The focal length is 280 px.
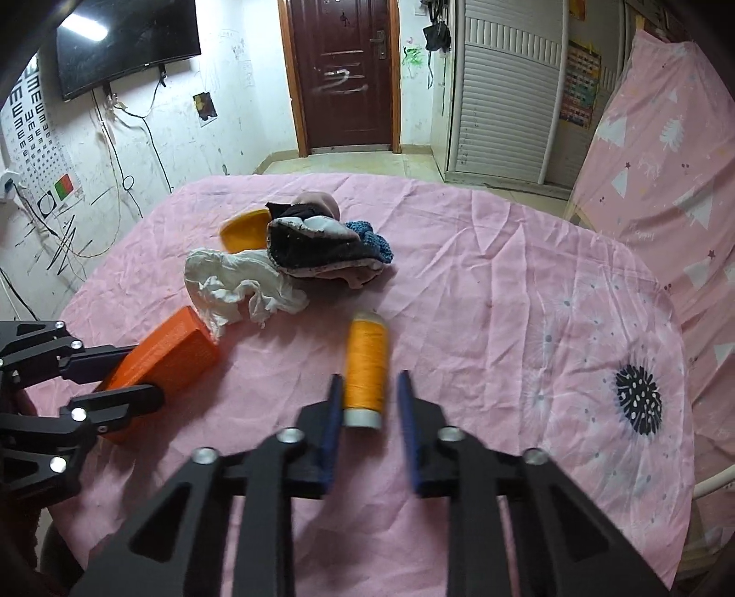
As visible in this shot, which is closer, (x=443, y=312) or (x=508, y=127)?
(x=443, y=312)

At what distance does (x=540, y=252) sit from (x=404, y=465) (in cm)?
17.4

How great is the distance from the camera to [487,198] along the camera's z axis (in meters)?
0.217

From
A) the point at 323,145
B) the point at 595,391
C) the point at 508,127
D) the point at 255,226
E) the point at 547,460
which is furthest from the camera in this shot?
the point at 323,145

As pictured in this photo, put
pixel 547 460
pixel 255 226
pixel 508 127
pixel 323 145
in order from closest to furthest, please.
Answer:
1. pixel 547 460
2. pixel 255 226
3. pixel 508 127
4. pixel 323 145

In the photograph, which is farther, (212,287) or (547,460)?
(212,287)

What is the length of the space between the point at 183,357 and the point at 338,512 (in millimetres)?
100

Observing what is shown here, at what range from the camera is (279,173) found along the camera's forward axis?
2.023 metres

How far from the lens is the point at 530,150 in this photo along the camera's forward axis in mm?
1497

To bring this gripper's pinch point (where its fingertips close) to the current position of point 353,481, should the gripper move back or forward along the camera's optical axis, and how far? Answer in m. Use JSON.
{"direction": "back", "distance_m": 0.029}

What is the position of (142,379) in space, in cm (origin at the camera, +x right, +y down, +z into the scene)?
(-10.9, 3.2, 10.0)

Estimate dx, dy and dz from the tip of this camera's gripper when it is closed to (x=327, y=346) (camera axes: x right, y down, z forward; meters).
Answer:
(-0.022, -0.020, 0.012)

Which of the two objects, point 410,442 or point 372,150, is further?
point 372,150

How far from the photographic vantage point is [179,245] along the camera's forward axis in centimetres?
20.7

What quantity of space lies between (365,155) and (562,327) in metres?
2.416

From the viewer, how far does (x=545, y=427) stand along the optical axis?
10.7 cm

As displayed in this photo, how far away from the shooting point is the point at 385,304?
6.17 inches

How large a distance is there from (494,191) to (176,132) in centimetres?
203.0

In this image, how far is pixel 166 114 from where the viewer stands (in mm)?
852

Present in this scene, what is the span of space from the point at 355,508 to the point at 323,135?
2.627 metres

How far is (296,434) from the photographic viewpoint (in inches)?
3.08

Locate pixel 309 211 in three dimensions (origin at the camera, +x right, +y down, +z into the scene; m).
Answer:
(-0.035, -0.059, 0.153)

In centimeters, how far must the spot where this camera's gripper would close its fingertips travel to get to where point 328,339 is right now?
3.5

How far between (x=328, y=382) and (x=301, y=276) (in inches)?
2.10

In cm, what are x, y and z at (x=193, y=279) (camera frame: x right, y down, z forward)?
(-10.0, -1.9, 13.8)

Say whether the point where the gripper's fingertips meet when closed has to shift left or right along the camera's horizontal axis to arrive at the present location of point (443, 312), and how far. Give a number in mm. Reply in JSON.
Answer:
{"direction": "right", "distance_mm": 40}

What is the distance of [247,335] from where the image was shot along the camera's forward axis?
0.146 m
